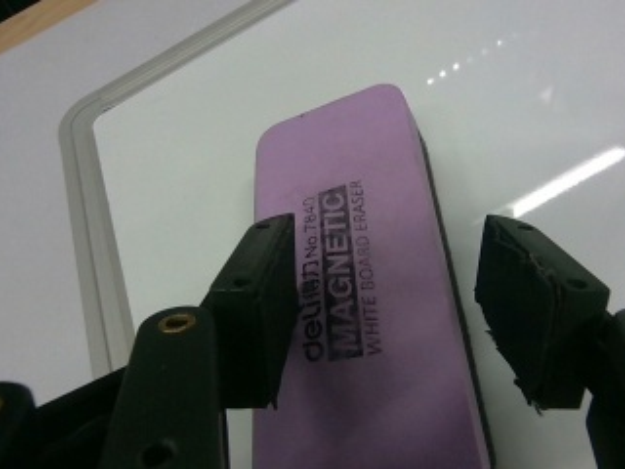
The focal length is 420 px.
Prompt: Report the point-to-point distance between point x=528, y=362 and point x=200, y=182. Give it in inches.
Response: 5.6

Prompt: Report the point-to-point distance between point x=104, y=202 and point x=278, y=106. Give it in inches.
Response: 3.4

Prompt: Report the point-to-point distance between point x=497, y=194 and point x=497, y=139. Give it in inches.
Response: 0.9

